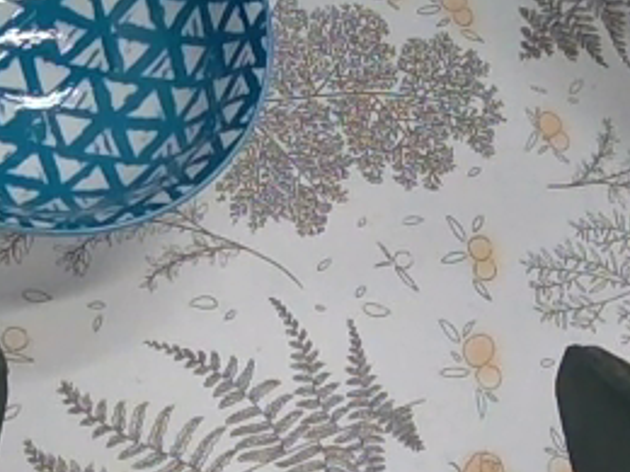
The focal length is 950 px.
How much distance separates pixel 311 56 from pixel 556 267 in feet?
0.388

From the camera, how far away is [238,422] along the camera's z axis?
29.5 cm

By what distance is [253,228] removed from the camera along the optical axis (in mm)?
311

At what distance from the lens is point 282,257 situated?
31.3 centimetres

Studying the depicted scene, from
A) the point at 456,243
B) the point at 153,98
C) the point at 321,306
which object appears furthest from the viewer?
the point at 456,243

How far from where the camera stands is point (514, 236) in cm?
34.9

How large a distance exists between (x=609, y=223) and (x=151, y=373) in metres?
0.186

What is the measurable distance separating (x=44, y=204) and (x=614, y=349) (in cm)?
21.3

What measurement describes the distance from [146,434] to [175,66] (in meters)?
0.112

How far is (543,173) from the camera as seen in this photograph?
0.360 m

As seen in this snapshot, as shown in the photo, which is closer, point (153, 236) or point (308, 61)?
point (153, 236)

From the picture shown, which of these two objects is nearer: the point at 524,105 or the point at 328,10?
the point at 328,10

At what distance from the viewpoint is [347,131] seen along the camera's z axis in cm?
33.2

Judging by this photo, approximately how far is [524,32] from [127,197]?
0.186 meters

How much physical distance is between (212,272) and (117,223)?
0.231 ft

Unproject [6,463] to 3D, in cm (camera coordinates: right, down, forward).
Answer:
(-8.8, 6.5, 26.7)

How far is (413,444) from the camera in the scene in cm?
31.6

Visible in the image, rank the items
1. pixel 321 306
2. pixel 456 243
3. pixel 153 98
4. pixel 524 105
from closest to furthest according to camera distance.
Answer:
pixel 153 98 → pixel 321 306 → pixel 456 243 → pixel 524 105

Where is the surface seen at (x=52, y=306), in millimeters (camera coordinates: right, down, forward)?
(-79, 21, 282)

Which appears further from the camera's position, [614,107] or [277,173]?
[614,107]

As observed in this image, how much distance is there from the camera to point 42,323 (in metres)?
0.280

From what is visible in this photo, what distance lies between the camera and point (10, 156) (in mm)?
274

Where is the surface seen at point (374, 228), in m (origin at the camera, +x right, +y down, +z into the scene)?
(0.020, -0.002, 0.328)
